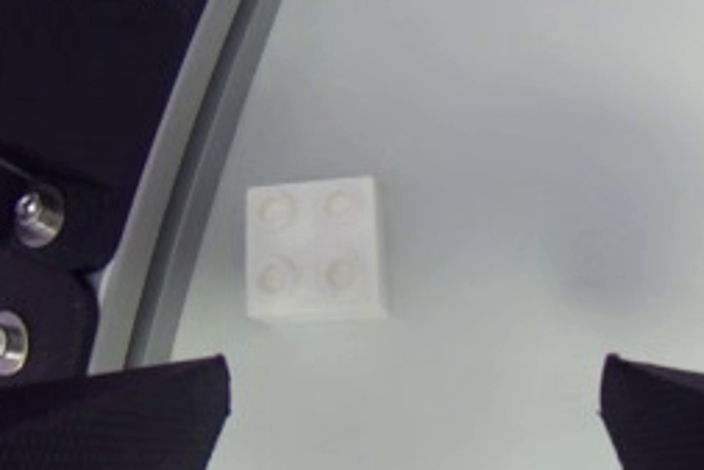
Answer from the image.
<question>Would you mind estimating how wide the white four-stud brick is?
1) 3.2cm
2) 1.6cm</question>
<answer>1</answer>
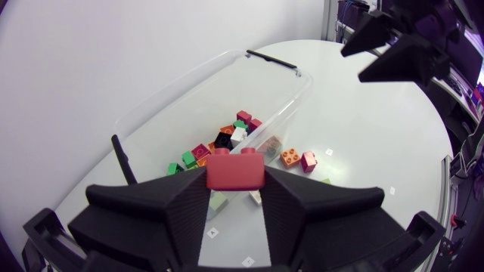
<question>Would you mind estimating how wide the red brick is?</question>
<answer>2.0cm</answer>
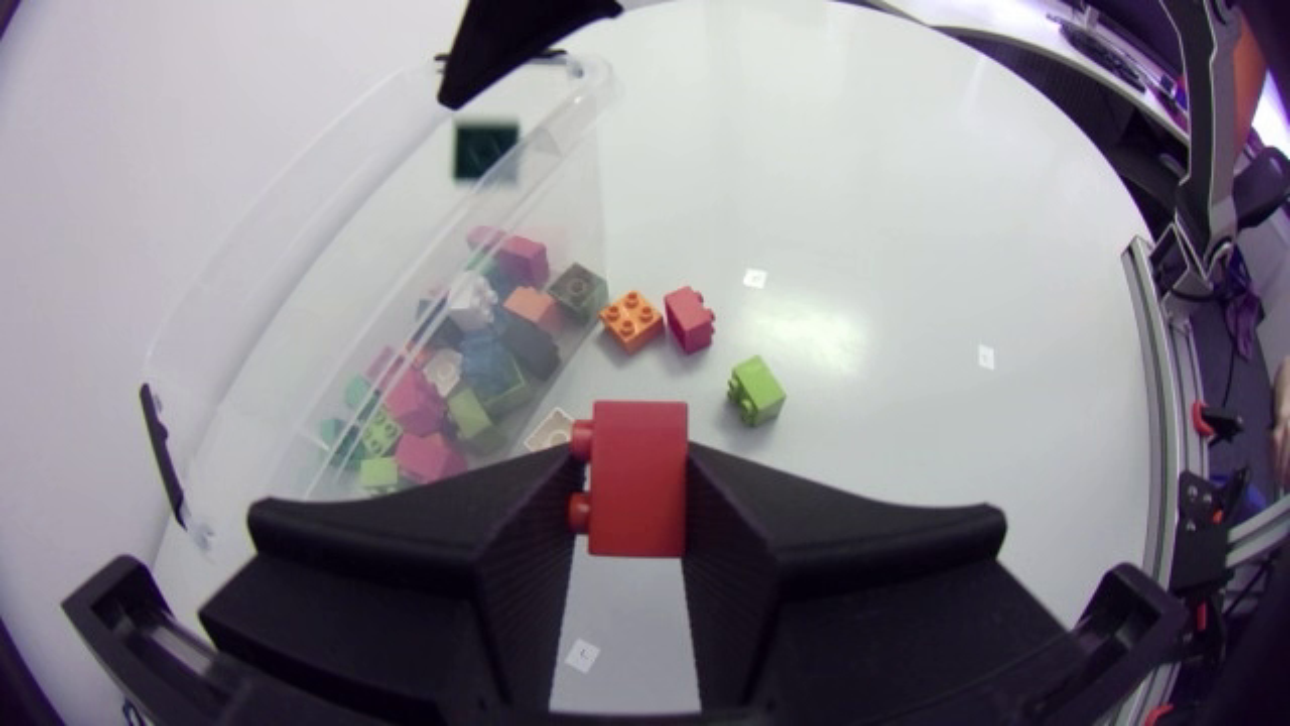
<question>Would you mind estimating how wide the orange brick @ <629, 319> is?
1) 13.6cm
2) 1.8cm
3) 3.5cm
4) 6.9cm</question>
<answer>3</answer>
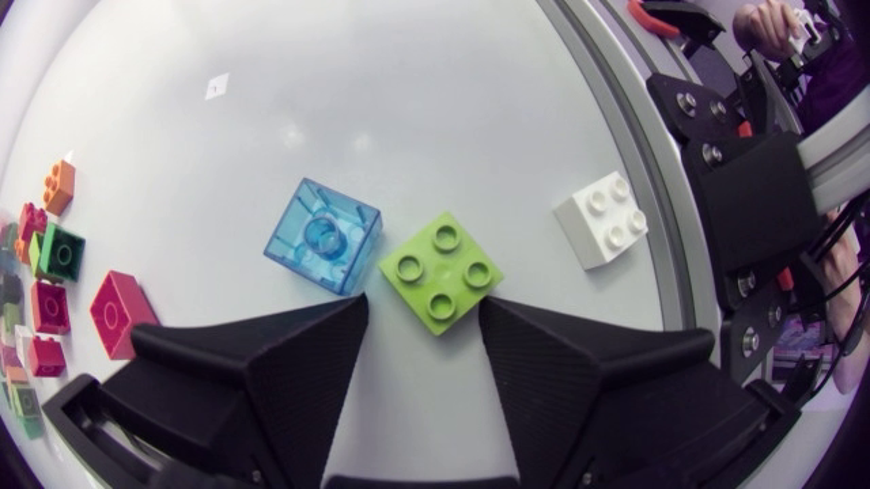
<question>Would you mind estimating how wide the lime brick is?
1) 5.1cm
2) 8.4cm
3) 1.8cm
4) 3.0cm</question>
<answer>4</answer>
